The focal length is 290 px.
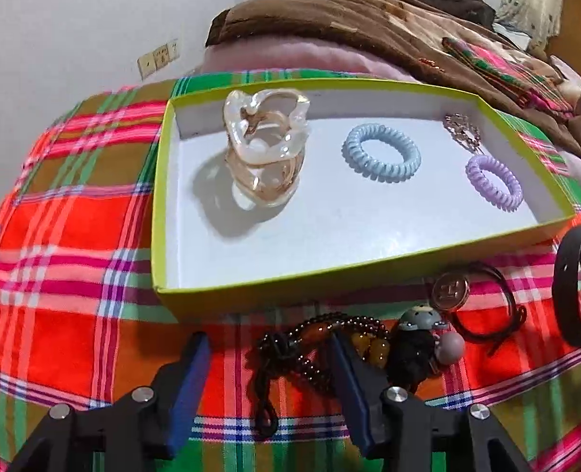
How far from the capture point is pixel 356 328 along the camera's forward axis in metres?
0.119

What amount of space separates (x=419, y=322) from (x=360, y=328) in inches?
1.03

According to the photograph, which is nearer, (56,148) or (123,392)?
(123,392)

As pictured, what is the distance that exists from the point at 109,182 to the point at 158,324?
112 mm

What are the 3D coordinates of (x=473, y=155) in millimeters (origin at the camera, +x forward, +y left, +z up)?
(209, -157, 71)

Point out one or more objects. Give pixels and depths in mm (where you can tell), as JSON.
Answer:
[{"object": "round button", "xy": [450, 291], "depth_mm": 127}, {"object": "beads", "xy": [320, 340], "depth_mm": 117}, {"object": "thin black cord", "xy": [494, 310]}, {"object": "small helmeted charm", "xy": [417, 334], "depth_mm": 111}, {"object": "lilac coil tie", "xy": [494, 182]}, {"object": "blue coil tie", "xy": [382, 151]}]

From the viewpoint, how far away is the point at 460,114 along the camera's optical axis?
0.767 feet

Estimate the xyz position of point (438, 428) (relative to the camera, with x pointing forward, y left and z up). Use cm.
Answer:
(6.1, -4.2, -5.1)

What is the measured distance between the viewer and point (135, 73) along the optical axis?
854 millimetres

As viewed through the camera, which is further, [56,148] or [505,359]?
[56,148]

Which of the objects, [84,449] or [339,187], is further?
[339,187]

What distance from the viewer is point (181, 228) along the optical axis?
0.151 metres

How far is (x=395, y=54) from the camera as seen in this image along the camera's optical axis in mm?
367

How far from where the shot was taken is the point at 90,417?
0.057 metres

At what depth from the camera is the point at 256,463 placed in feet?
0.293

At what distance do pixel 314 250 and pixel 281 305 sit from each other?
0.035 meters

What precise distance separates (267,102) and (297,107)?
24 millimetres

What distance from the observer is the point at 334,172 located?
0.589 ft
